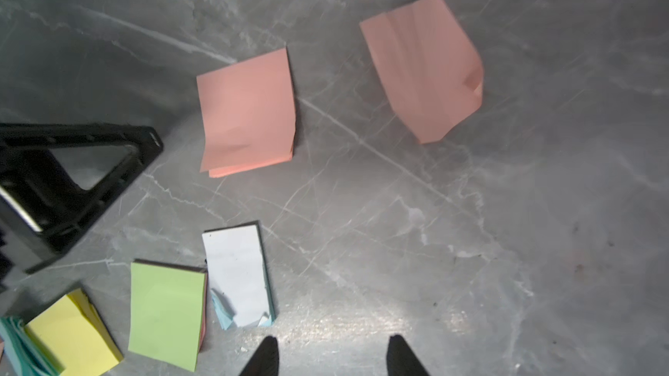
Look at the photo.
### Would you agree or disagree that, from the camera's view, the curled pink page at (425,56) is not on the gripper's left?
agree

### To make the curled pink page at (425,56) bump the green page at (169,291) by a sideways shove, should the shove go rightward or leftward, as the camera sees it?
leftward

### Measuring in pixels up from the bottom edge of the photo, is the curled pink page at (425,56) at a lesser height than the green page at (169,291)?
no

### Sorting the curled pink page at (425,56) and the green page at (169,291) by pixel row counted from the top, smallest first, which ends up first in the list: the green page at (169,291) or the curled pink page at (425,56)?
the curled pink page

